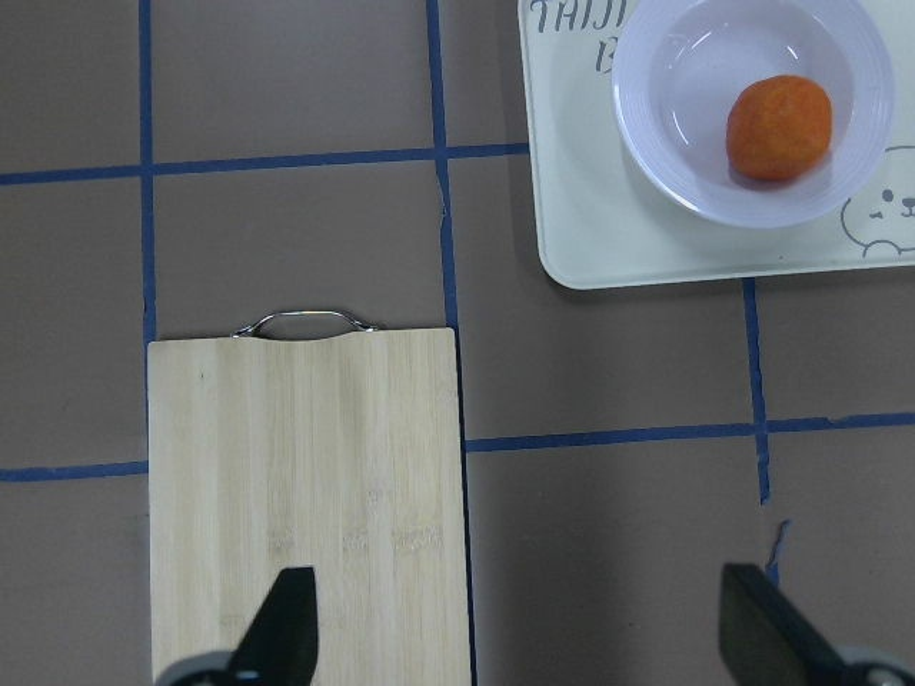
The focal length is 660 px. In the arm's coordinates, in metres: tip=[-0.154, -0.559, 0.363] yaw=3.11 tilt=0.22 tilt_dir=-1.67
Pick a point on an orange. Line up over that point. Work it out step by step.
Orange: at (779, 120)
Going straight down, the gripper lands at: (476, 468)
Error right in the image ≈ 0.220 m
Error up in the image ≈ 0.245 m
Image right, in the arm's axes = (cos(yaw), sin(yaw)) = (cos(3.11), sin(3.11)) = (-1.000, 0.032)
Image up, in the arm's axes = (-sin(yaw), cos(yaw)) = (-0.032, -1.000)
Move = error right × image right + error up × image up = 0.220 × (-1.000, 0.032) + 0.245 × (-0.032, -1.000) = (-0.228, -0.238) m
Goal = tip + move = (-0.154, -0.559) + (-0.228, -0.238) = (-0.382, -0.797) m
Length of the move = √((-0.228)² + (-0.238)²) = 0.330 m
Lined up before the move (within 0.02 m)? 0.330 ≥ 0.02, so no
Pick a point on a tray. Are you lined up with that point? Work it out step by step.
Tray: at (608, 229)
Going straight down, the gripper lands at: (476, 468)
Error right in the image ≈ 0.111 m
Error up in the image ≈ 0.189 m
Image right, in the arm's axes = (cos(yaw), sin(yaw)) = (cos(3.11), sin(3.11)) = (-1.000, 0.032)
Image up, in the arm's axes = (-sin(yaw), cos(yaw)) = (-0.032, -1.000)
Move = error right × image right + error up × image up = 0.111 × (-1.000, 0.032) + 0.189 × (-0.032, -1.000) = (-0.117, -0.185) m
Goal = tip + move = (-0.154, -0.559) + (-0.117, -0.185) = (-0.271, -0.744) m
Length of the move = √((-0.117)² + (-0.185)²) = 0.219 m
Lined up (within 0.02 m)? 0.219 ≥ 0.02, so no
